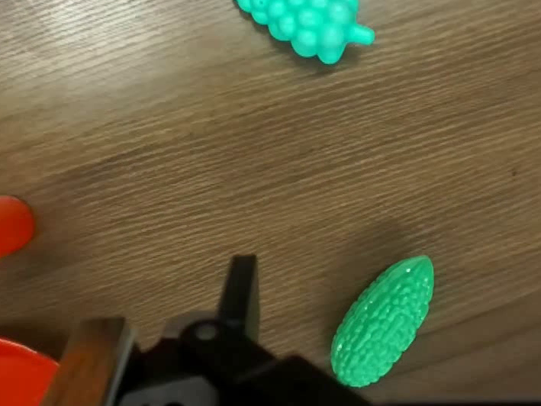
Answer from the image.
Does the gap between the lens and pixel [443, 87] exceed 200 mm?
yes

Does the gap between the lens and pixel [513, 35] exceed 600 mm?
no

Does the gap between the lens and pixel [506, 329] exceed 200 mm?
yes

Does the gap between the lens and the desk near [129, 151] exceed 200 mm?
yes

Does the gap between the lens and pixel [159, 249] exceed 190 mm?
yes

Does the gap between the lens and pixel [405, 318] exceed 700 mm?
no

